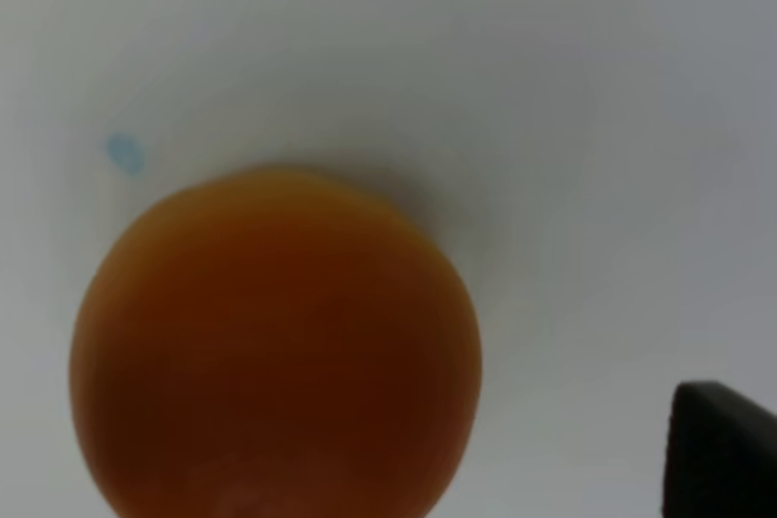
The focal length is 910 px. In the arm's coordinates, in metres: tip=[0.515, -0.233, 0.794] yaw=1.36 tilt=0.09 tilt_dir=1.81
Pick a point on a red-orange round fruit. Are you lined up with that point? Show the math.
Red-orange round fruit: at (274, 360)
Going straight down, the gripper lands at: (320, 415)
Gap right in the image: about -0.007 m
Gap up in the image: about 0.007 m
Image right, in the arm's axes = (cos(yaw), sin(yaw)) = (cos(1.36), sin(1.36)) = (0.209, 0.978)
Image up, in the arm's axes = (-sin(yaw), cos(yaw)) = (-0.978, 0.209)
Move = gap right * image right + gap up * image up = -0.007 * (0.209, 0.978) + 0.007 * (-0.978, 0.209) = (-0.008, -0.005) m
Goal = tip + move = (0.515, -0.233) + (-0.008, -0.005) = (0.507, -0.238) m
Length of the move = sqrt((-0.008)^2 + (-0.005)^2) = 0.009 m
Lined up (within 0.02 m)? 0.009 < 0.02, so yes
